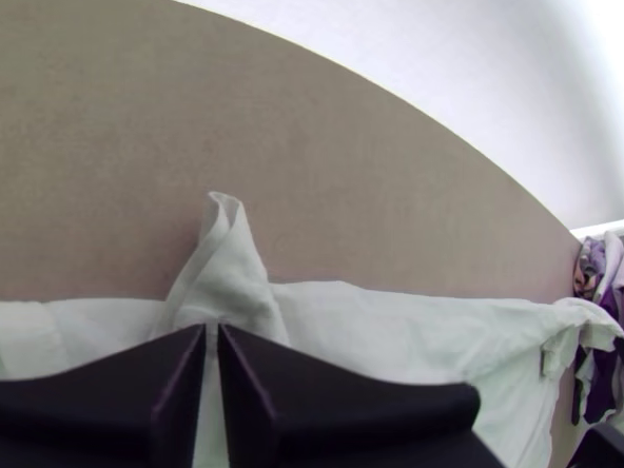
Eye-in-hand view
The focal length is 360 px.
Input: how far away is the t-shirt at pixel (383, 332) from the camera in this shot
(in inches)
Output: 7.0 inches
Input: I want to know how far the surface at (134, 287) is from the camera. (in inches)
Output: 4.8 inches
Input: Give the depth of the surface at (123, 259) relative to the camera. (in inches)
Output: 4.8 inches
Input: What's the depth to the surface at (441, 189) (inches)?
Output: 10.0 inches
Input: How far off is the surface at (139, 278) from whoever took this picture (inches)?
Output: 4.9 inches
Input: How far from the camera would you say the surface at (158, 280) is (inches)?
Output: 5.0 inches
